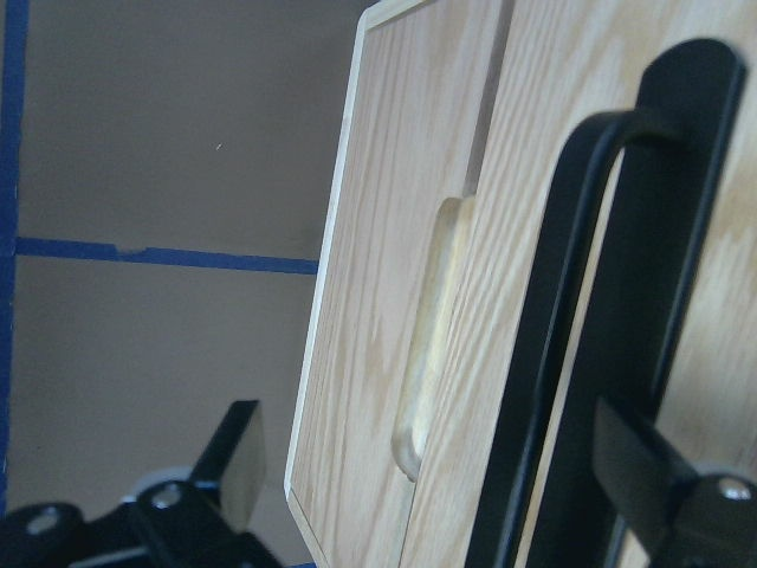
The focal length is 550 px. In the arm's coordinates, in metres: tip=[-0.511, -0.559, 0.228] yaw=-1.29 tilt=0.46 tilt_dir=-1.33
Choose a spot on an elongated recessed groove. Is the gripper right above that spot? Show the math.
Elongated recessed groove: pixel (428, 337)
Spot straight below the gripper: (258, 272)
Gap right in the image ≈ 0.043 m
Gap up in the image ≈ -0.005 m
Image right, in the arm's axes = (cos(yaw), sin(yaw)) = (cos(-1.29), sin(-1.29)) = (0.277, -0.961)
Image up, in the arm's axes = (-sin(yaw), cos(yaw)) = (0.961, 0.277)
Move = gap right × image right + gap up × image up = 0.043 × (0.277, -0.961) + (-0.005) × (0.961, 0.277) = (0.007, -0.043) m
Target = tip + move = (-0.511, -0.559) + (0.007, -0.043) = (-0.504, -0.602) m
Distance to move = √(0.007² + (-0.043)²) = 0.044 m
Lined up (within 0.02 m)? 0.044 ≥ 0.02, so no
